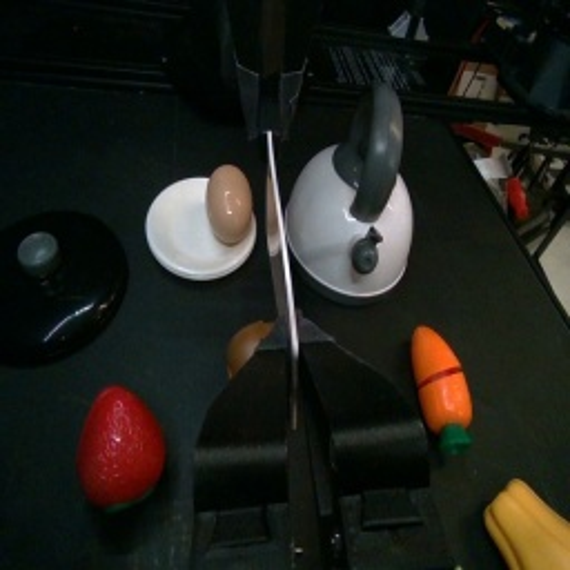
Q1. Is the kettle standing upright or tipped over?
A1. Standing upright

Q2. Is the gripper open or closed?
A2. Closed on a thin object

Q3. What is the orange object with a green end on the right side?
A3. It is a toy carrot.

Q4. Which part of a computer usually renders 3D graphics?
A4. The graphics processor (GPU)

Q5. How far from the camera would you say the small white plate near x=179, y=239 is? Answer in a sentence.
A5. The range from the camera to the small white plate near x=179, y=239 is 34.1 cm.

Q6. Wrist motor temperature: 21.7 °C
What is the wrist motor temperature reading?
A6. 21.7 °C

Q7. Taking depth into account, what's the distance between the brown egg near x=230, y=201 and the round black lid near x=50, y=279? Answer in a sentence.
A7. As the crow flies, the brown egg near x=230, y=201 to the round black lid near x=50, y=279 is 15.9 cm.

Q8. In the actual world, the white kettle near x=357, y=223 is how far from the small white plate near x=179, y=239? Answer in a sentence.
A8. The distance separating the white kettle near x=357, y=223 and the small white plate near x=179, y=239 is roughly 17.1 cm.

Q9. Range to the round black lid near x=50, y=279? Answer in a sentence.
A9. The round black lid near x=50, y=279 has a depth from the camera of 28.2 cm.

